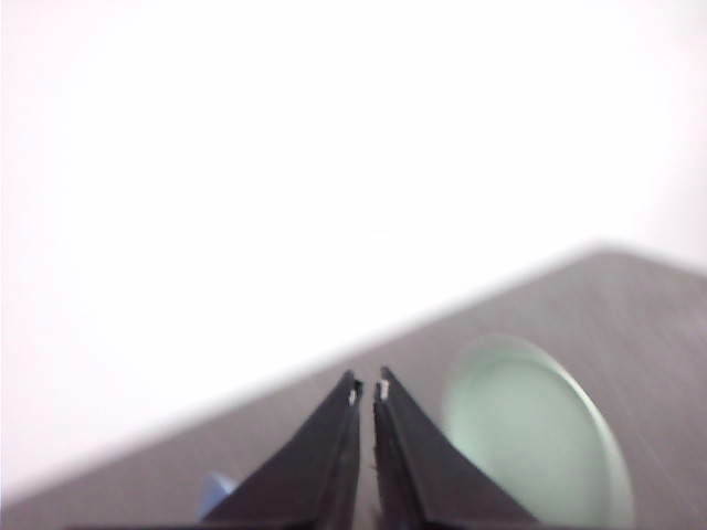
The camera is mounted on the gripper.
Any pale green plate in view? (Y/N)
Y.
